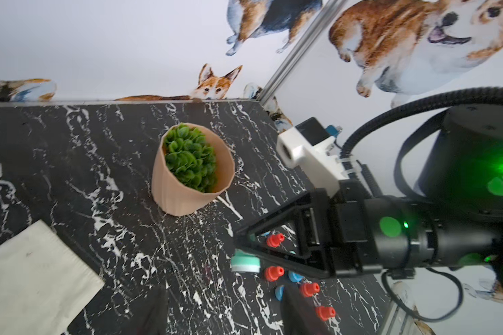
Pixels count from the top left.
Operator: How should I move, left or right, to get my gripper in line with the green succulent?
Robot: Looks like left.
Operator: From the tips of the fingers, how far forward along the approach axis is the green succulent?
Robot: 27.1 cm in the pointing direction.
